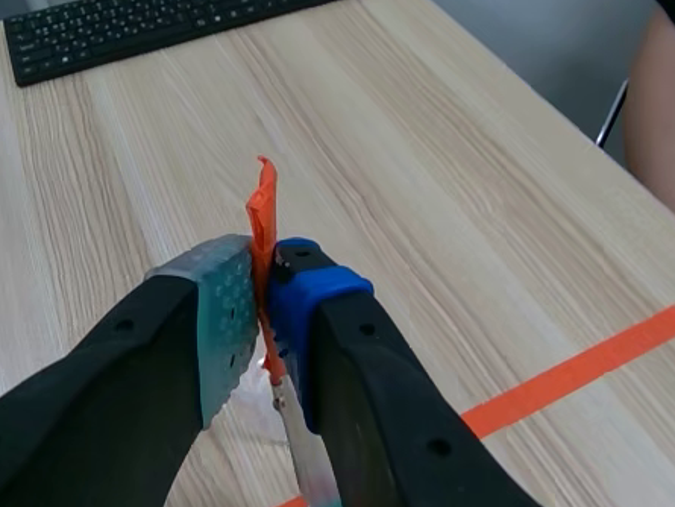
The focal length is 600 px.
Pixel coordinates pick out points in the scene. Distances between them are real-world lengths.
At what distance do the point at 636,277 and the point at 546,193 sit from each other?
10.2 cm

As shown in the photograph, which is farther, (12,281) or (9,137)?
(9,137)

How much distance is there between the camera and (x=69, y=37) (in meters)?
0.66

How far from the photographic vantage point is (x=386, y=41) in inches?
25.90

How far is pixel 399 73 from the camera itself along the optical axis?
2.047ft

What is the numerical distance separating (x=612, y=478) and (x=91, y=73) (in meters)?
0.62

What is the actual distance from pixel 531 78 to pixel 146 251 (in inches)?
26.93

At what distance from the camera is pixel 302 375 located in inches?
4.30

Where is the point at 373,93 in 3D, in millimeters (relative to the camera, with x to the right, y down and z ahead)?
(37, -164, 606)

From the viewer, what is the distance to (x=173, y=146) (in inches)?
22.37

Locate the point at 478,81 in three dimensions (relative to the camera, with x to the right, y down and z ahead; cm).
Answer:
(14.5, -17.8, 61.3)

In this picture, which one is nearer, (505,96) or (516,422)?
(516,422)

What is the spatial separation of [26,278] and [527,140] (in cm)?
45.9

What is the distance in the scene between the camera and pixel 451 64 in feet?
2.07

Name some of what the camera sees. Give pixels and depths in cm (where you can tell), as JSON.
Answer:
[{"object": "tag", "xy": [264, 225]}, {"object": "keyboard", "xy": [184, 0], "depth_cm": 69.1}, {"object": "knife", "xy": [310, 469]}]

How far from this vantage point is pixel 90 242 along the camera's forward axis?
50.1 centimetres

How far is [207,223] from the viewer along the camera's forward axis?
0.51 meters

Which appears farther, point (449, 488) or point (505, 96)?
point (505, 96)
